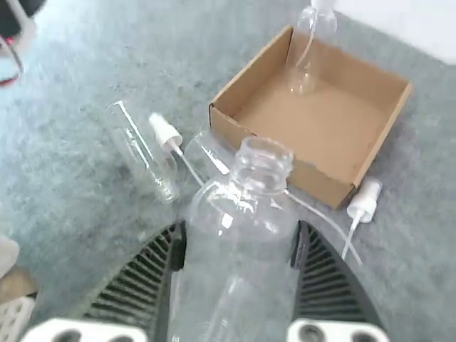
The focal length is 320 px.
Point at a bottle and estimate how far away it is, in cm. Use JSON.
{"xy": [315, 28], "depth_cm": 32.6}
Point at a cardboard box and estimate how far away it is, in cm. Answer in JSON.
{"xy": [335, 127], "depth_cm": 37.4}
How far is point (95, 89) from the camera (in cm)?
38.5
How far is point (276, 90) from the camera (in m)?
0.398
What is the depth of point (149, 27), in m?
0.447
